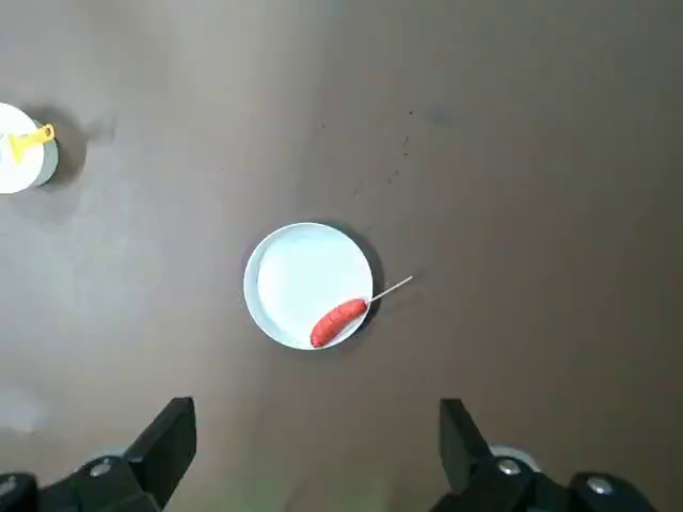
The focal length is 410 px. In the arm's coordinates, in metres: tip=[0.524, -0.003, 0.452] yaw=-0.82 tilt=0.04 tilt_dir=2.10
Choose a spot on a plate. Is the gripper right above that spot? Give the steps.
Plate: pixel (306, 267)
Going straight down, the gripper lands at: (349, 263)
Gap right in the picture ≈ -0.062 m
Gap up in the picture ≈ -0.005 m
Picture right, in the arm's axes = (cos(yaw), sin(yaw)) = (cos(-0.82), sin(-0.82)) = (0.682, -0.731)
Picture up, in the arm's axes = (-sin(yaw), cos(yaw)) = (0.731, 0.682)
Move = gap right × picture right + gap up × picture up = -0.062 × (0.682, -0.731) + (-0.005) × (0.731, 0.682) = (-0.046, 0.042) m
Goal = tip + move = (0.524, -0.003) + (-0.046, 0.042) = (0.478, 0.039) m
Distance to move = √((-0.046)² + 0.042²) = 0.062 m
Lined up (within 0.02 m)? 0.062 ≥ 0.02, so no
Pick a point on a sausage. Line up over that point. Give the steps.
Sausage: pixel (347, 312)
Going straight down, the gripper lands at: (349, 263)
Gap right in the picture ≈ -0.003 m
Gap up in the picture ≈ -0.065 m
Picture right, in the arm's axes = (cos(yaw), sin(yaw)) = (cos(-0.82), sin(-0.82)) = (0.682, -0.731)
Picture up, in the arm's axes = (-sin(yaw), cos(yaw)) = (0.731, 0.682)
Move = gap right × picture right + gap up × picture up = -0.003 × (0.682, -0.731) + (-0.065) × (0.731, 0.682) = (-0.050, -0.042) m
Goal = tip + move = (0.524, -0.003) + (-0.050, -0.042) = (0.474, -0.045) m
Distance to move = √((-0.050)² + (-0.042)²) = 0.065 m
Lined up already (within 0.02 m)? 0.065 ≥ 0.02, so no
